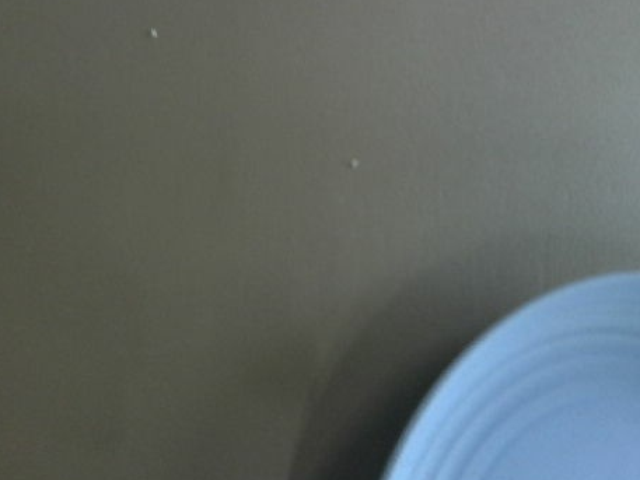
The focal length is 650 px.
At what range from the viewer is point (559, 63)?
25.8 cm

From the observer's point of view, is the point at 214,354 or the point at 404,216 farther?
the point at 404,216

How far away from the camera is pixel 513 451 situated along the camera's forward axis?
0.751ft

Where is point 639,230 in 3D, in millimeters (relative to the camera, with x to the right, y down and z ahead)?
(129, -4, 261)

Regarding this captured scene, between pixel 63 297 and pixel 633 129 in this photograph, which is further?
pixel 633 129

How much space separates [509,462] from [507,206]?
0.300 feet

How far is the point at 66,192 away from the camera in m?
0.20

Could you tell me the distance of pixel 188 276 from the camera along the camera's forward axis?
21.0cm

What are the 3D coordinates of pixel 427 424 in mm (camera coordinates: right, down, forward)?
(33, 56, 202)

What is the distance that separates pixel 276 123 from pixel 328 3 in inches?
1.96

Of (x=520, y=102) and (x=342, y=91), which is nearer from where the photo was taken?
(x=342, y=91)

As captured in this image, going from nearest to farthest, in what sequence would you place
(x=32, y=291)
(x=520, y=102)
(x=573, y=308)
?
(x=32, y=291) < (x=573, y=308) < (x=520, y=102)

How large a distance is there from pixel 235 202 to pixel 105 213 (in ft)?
0.14

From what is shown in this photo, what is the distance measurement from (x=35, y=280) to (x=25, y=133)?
45 mm

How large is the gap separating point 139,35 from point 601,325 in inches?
7.38

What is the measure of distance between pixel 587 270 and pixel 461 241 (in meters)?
0.06

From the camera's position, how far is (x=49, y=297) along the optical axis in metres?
0.20

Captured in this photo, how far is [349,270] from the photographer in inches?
8.88

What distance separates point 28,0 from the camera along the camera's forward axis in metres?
0.20

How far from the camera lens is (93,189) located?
0.669 feet

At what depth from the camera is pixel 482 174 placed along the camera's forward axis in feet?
0.80

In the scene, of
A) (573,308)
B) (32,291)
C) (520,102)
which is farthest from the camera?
(520,102)

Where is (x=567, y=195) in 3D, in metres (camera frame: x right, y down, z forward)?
(0.097, -0.018, 0.253)
